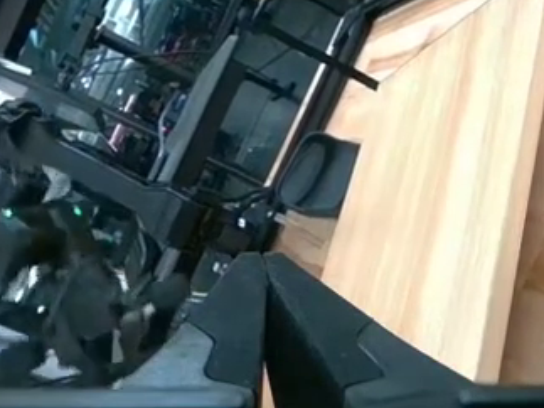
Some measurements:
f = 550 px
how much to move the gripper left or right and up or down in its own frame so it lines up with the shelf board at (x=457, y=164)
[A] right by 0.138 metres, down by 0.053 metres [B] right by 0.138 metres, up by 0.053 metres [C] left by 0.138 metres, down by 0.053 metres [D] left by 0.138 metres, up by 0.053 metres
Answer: [A] right by 0.138 metres, down by 0.053 metres
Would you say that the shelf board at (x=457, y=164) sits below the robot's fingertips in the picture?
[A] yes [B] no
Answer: [B] no
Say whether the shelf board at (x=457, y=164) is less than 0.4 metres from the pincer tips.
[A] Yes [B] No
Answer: [A] Yes
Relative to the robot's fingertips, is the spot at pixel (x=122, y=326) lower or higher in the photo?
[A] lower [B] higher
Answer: [A] lower
